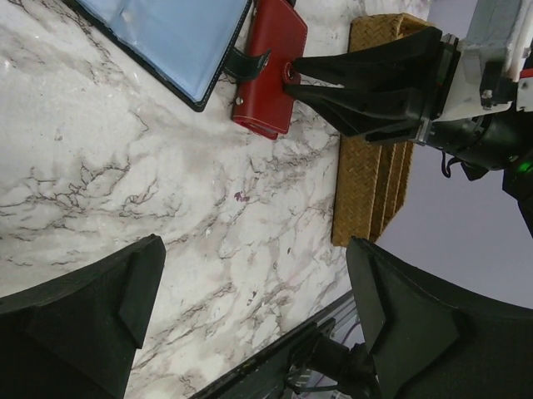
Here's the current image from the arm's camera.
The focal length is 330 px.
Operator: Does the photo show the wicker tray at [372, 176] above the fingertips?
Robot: yes
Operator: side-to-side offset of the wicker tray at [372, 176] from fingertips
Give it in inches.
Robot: 6 inches to the right
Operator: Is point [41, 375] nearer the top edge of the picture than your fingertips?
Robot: no
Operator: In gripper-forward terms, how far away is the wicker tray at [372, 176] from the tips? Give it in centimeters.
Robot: 26 centimeters
